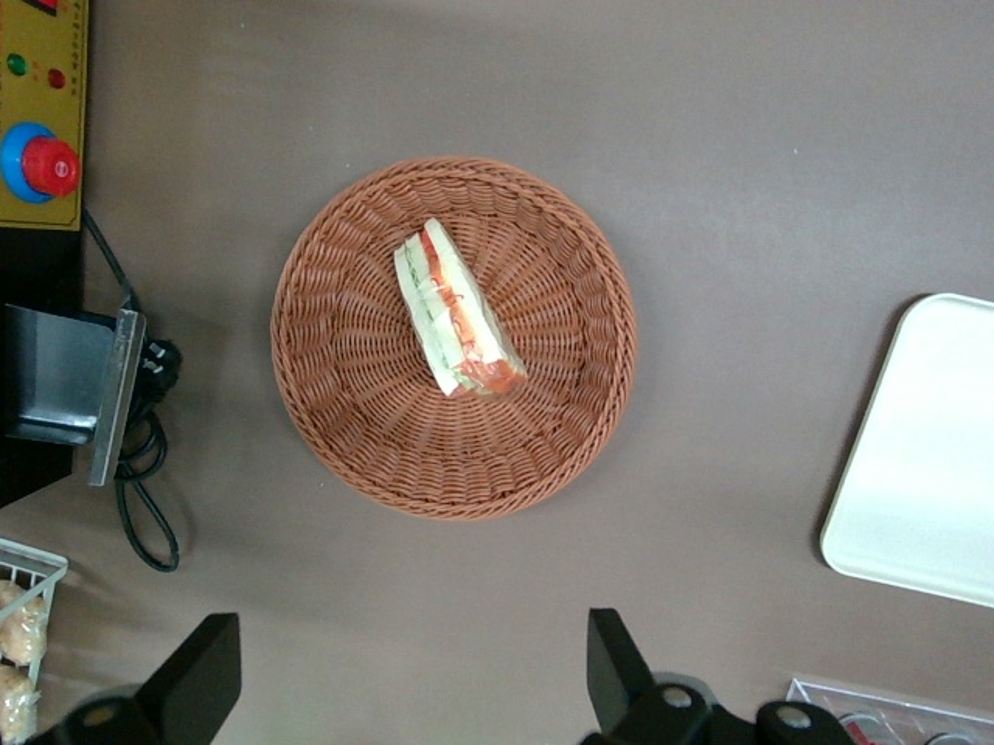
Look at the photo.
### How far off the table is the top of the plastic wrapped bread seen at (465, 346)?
It reaches 4.8 in.

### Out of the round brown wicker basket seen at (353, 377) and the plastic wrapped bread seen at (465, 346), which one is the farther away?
Probably the round brown wicker basket.

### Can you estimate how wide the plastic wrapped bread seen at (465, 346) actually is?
2.2 in

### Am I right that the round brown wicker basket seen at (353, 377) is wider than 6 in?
yes

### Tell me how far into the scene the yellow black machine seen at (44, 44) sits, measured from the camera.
Maybe 17.4 in.

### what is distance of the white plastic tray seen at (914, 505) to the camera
The camera is 21.4 in from the white plastic tray seen at (914, 505).

